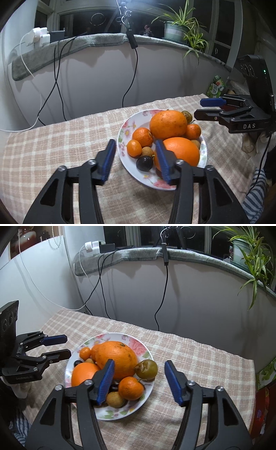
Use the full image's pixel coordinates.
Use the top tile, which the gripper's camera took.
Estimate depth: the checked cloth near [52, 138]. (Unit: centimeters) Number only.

18.2

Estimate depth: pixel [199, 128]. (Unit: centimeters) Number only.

18.3

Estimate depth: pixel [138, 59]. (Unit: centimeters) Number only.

35.9

